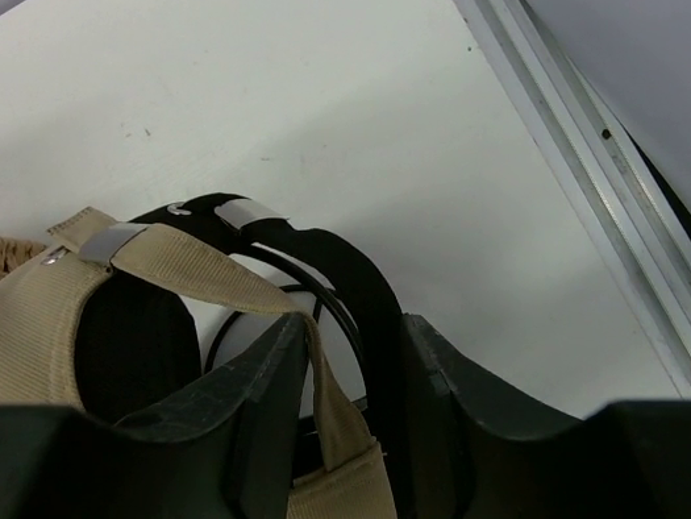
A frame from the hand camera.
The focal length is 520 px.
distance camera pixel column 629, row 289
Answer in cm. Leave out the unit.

34.1

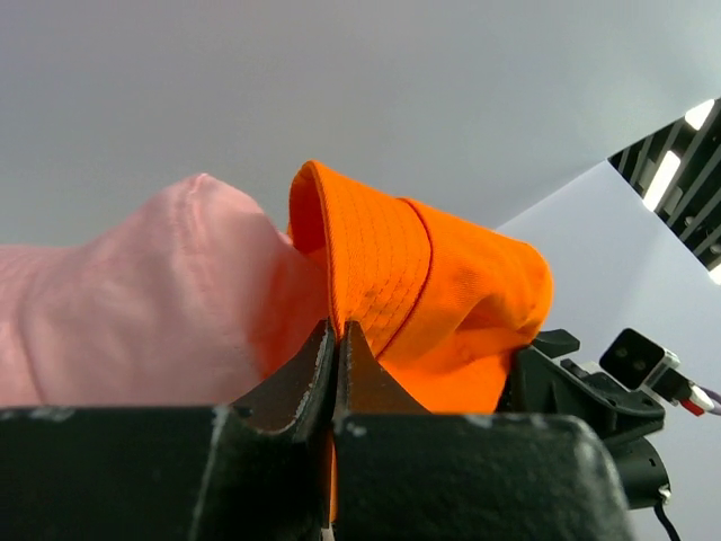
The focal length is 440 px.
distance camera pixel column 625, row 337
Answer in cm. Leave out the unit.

36.5

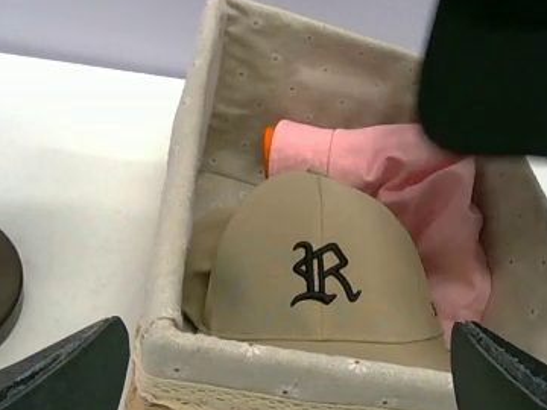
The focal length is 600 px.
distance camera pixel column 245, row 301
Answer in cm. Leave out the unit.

37.6

